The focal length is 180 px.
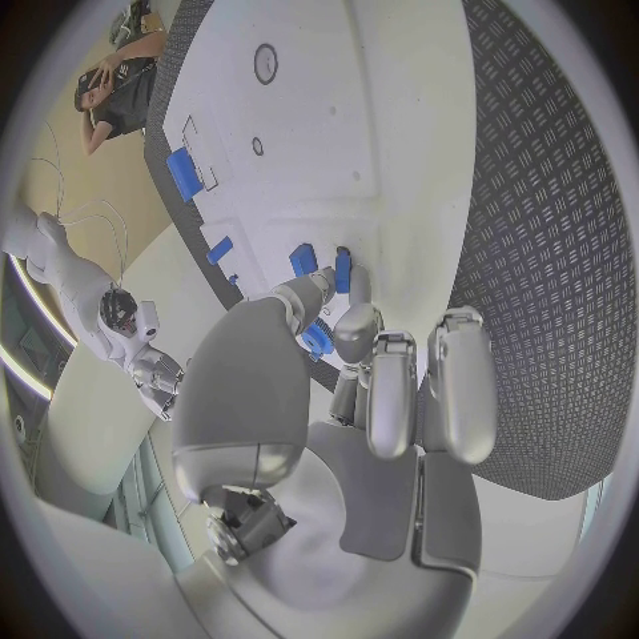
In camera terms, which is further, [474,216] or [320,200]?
[320,200]

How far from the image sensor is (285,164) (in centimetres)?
10.5

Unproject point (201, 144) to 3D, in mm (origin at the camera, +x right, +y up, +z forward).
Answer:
(-117, 140, 120)

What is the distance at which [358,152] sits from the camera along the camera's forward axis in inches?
2.97

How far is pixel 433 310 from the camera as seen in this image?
0.376ft

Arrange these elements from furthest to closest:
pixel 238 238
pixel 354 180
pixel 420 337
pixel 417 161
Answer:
pixel 238 238 > pixel 420 337 > pixel 354 180 > pixel 417 161

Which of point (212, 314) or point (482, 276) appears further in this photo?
point (212, 314)

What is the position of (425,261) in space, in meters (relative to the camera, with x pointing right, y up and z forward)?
(0.063, 0.030, 0.096)

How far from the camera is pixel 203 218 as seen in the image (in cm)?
27.3

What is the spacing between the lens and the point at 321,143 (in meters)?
0.082

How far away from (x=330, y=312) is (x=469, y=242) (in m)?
0.145

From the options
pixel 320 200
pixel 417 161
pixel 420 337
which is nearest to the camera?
pixel 417 161

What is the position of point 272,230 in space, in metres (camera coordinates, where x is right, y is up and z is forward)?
(-0.050, 0.074, 0.168)

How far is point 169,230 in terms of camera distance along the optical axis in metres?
1.068

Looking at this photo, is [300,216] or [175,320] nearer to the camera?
[300,216]

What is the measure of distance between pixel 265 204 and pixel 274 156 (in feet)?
0.159

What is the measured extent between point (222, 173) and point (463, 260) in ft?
0.701

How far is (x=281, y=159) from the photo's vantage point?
0.340 ft

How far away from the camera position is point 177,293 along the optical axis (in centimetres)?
123.0

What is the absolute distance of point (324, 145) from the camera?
0.271ft

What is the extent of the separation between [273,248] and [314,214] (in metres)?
0.080

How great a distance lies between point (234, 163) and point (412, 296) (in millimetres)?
185

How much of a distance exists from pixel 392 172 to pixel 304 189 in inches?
2.36
